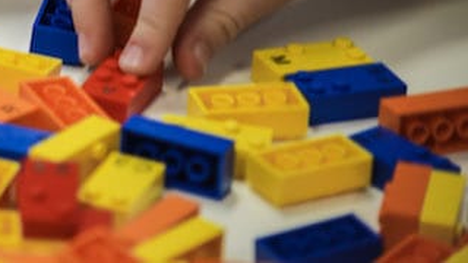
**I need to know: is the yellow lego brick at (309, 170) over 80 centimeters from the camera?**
No

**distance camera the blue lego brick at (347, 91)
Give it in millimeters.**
619 millimeters

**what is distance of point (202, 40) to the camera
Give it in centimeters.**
63.3 centimeters

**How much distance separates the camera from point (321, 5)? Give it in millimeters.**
681 millimeters

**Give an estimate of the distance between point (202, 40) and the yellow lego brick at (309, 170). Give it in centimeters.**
6.0 centimeters

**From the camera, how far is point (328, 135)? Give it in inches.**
24.1 inches

